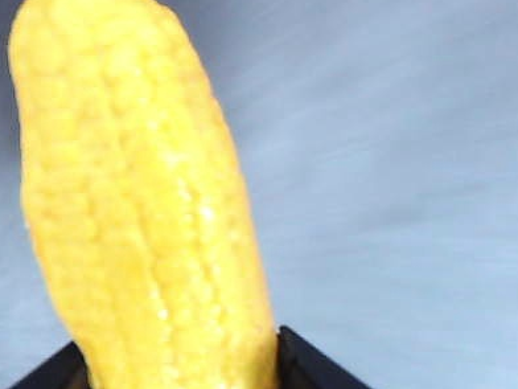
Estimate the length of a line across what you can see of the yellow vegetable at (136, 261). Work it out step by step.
Physical size ≈ 4.2 cm
Endpoints: (46, 282), (254, 236)
Apparent size = √((254 - 46)² + (282 - 236)²) = 213 px
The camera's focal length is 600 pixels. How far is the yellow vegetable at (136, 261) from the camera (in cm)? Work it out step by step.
Distance = focal length × physical size / apparent size = 600 × 4.2 / 213 = 11.8 cm
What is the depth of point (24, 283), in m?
0.193
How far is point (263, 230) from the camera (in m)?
0.209
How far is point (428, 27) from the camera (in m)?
0.204
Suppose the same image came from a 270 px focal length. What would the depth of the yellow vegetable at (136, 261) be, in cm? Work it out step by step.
Distance = focal length × physical size / apparent size = 270 × 4.2 / 213 = 5.3 cm
